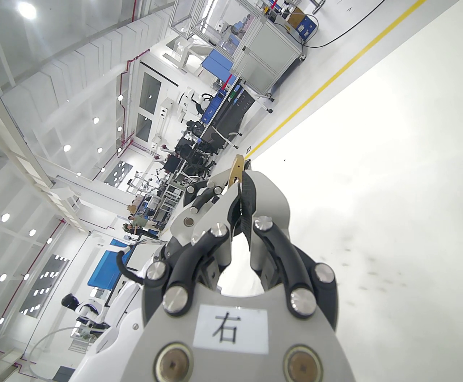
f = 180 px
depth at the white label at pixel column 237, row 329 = 5.9 cm
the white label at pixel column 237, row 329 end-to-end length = 2.6 cm
